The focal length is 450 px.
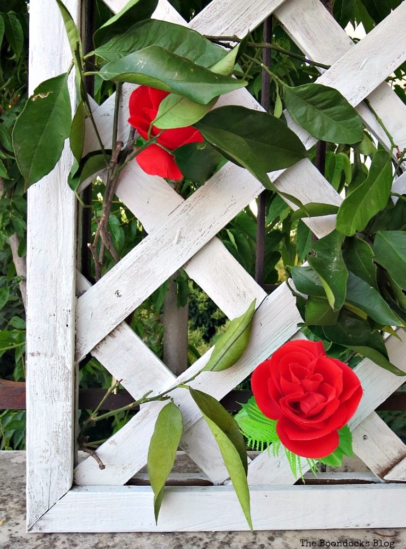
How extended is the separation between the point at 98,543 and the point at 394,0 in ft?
2.48

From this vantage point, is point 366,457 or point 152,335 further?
point 152,335

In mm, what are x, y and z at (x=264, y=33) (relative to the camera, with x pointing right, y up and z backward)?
(69, 273, -507)

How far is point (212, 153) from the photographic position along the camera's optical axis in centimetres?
47

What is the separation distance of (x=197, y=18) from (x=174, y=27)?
10 centimetres

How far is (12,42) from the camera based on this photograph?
0.59m

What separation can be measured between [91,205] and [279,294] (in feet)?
0.80

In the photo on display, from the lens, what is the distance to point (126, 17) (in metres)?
0.41

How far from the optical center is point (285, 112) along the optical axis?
1.69ft

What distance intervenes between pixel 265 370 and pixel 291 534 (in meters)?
0.22

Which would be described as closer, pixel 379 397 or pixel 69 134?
pixel 69 134

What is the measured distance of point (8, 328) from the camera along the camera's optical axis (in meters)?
1.15

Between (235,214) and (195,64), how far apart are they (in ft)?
0.63

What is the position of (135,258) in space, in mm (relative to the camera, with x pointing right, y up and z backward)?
(-76, 18, -502)

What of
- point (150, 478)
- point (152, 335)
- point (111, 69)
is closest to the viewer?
point (111, 69)

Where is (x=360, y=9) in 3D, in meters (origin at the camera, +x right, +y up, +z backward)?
(0.21, 0.35, -0.59)

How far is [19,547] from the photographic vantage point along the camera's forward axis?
0.49 metres

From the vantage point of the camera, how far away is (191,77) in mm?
353

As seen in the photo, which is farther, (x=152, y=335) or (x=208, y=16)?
(x=152, y=335)

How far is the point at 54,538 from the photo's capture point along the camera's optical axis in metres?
0.51

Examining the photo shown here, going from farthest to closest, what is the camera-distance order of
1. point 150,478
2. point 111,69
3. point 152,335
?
point 152,335 → point 150,478 → point 111,69

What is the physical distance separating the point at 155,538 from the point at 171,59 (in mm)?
500

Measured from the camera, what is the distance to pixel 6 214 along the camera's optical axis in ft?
2.15
